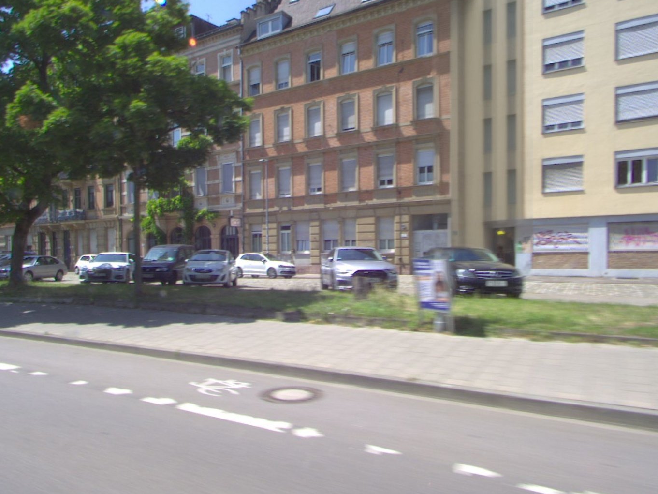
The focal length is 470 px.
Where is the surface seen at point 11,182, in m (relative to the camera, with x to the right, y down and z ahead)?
(-12.45, -2.42, 18.21)

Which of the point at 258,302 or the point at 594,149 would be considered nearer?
the point at 258,302

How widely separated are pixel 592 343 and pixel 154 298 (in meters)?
10.7

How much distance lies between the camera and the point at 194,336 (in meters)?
8.70

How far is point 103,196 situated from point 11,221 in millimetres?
24478

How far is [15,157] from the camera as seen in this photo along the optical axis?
46.2 ft

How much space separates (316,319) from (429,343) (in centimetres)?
276

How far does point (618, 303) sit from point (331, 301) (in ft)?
23.9

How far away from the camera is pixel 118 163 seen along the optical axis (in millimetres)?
13972

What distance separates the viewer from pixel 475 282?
458 inches

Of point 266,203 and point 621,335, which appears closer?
point 621,335

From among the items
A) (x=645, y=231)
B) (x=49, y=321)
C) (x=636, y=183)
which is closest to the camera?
(x=49, y=321)

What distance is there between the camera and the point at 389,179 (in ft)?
90.1

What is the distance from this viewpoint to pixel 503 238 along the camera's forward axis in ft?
80.4

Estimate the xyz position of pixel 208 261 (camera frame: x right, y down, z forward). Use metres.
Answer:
(-4.64, 0.52, 18.05)

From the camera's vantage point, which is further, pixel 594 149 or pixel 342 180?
pixel 342 180

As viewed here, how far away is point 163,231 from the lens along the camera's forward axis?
1416 inches

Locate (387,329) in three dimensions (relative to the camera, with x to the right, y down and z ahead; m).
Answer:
(1.05, 1.45, 8.66)

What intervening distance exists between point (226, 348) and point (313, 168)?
23139 millimetres

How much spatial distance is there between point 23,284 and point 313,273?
52.7 feet

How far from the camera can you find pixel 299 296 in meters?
13.1

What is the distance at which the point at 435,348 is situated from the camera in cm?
716

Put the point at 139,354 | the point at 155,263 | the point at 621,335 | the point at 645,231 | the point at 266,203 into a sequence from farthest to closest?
the point at 266,203 → the point at 645,231 → the point at 155,263 → the point at 139,354 → the point at 621,335
